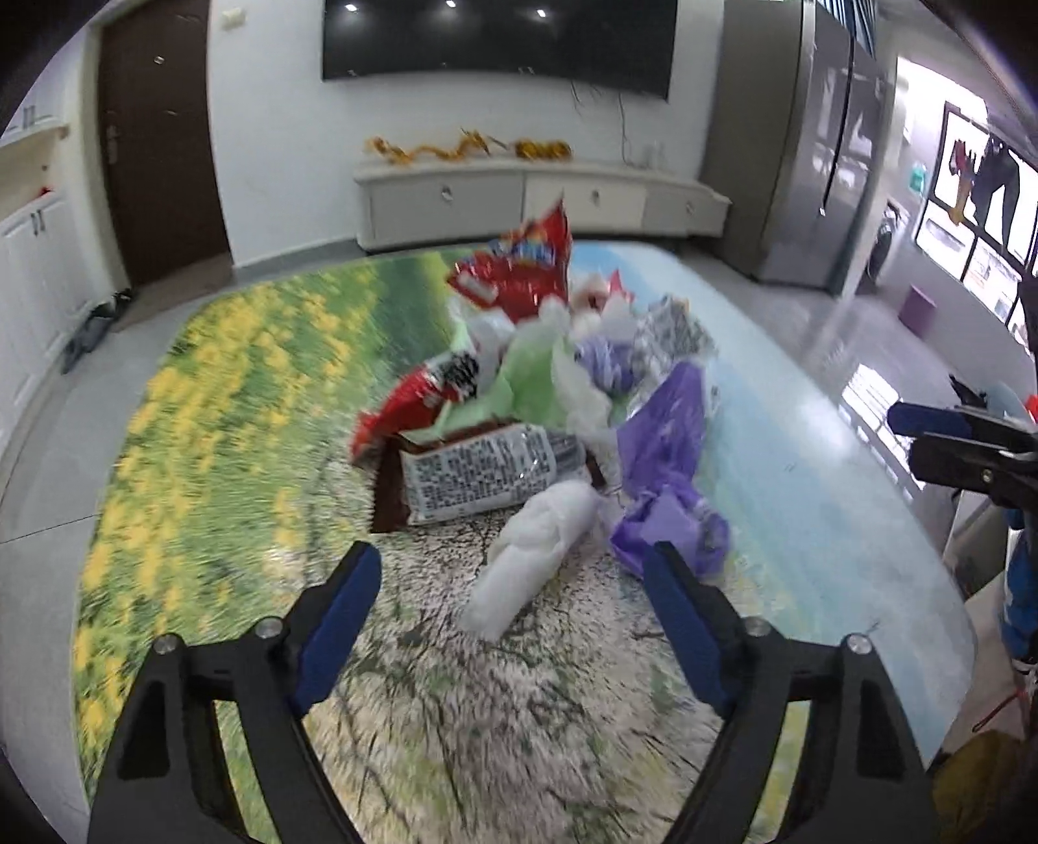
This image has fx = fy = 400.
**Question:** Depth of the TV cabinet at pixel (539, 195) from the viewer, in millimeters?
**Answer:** around 1377 millimeters

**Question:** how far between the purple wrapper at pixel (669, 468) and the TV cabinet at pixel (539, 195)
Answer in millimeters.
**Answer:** around 1557 millimeters

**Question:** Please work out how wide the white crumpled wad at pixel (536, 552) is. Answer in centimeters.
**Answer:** around 2.8 centimeters

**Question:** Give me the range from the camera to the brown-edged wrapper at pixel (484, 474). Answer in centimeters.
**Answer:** around 16.8 centimeters

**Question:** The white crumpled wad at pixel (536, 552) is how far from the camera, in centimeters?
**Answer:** around 15.4 centimeters

